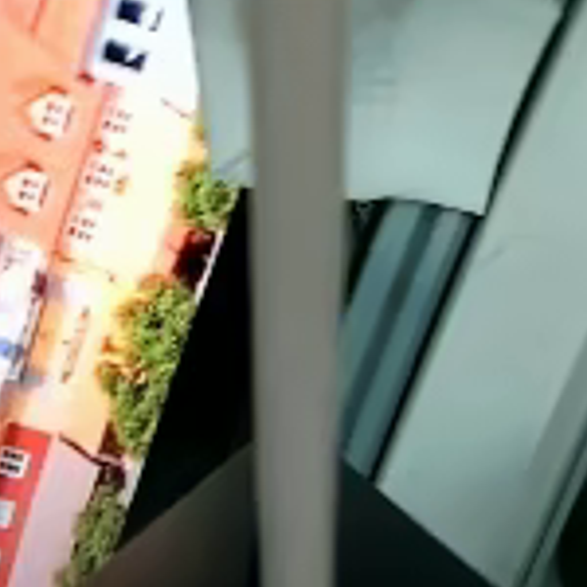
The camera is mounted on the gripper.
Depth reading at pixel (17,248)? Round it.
0.39 m.
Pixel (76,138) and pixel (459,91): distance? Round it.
0.15 m.
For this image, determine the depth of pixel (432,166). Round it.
0.38 m.
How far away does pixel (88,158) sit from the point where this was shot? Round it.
0.38 m.
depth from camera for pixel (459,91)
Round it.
0.38 m.
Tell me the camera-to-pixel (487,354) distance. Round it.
0.40 m.
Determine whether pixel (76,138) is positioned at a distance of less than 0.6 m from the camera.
Yes.
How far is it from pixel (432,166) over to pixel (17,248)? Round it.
0.17 m.
